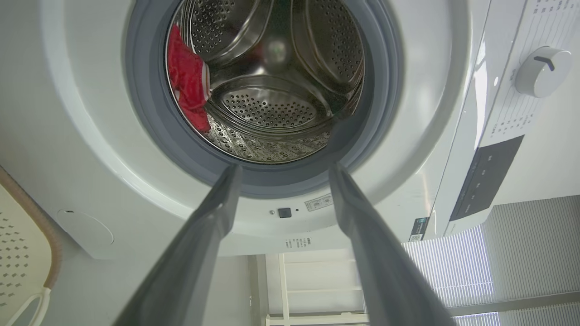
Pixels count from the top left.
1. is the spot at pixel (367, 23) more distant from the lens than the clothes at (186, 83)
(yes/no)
no
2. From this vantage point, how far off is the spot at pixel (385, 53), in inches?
9.9 in
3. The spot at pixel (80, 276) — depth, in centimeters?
47.8 cm
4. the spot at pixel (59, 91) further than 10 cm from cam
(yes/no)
yes
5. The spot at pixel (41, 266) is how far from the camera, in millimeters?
306 mm
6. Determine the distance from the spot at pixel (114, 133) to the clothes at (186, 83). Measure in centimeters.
17.0 cm
